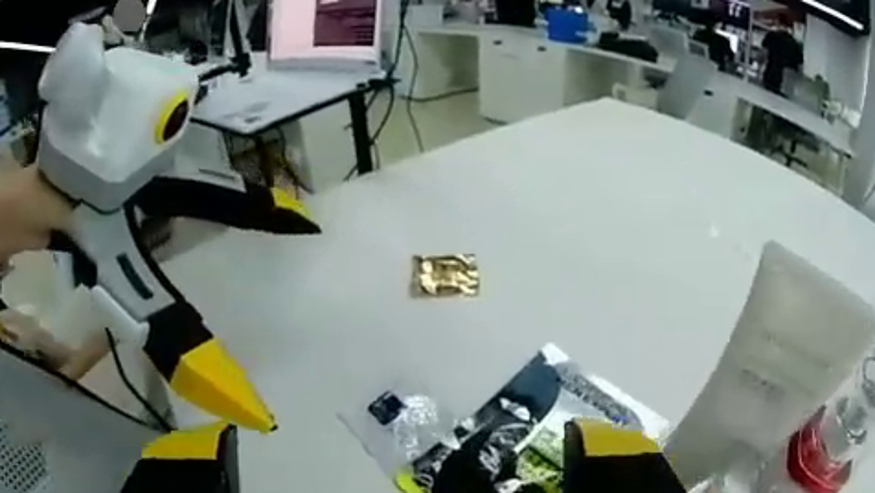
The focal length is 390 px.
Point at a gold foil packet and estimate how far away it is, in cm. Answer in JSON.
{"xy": [449, 273], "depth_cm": 38.0}
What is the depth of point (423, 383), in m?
0.279
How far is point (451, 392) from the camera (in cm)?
27.0
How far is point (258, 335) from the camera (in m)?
0.329
